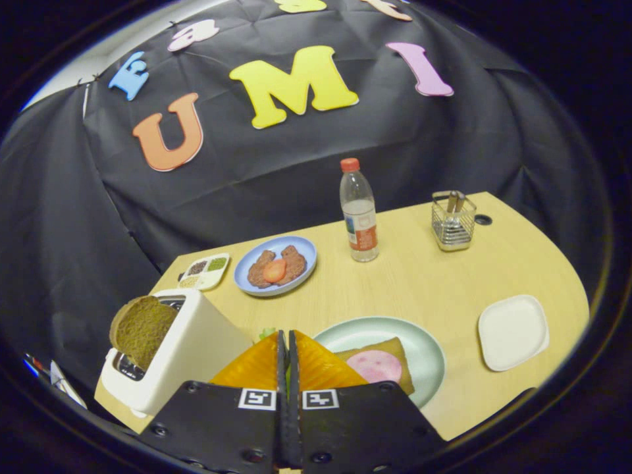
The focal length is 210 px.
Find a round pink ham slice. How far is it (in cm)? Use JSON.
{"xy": [375, 364], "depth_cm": 20.7}
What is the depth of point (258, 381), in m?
0.08
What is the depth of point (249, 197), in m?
0.74
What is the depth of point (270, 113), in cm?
57.6
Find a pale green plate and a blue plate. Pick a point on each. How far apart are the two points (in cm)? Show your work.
Pale green plate: at (363, 331), depth ≈ 27.7 cm
Blue plate: at (278, 242), depth ≈ 58.2 cm
Offset across the image ≈ 20.8 cm
Depth offset = 58.2 - 27.7 = 30.5 cm
Total distance = sqrt(offset across the image^2 + depth offset^2) = sqrt(20.8^2 + 30.5^2) = 36.9 cm
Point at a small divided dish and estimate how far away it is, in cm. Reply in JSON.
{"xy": [199, 278], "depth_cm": 54.8}
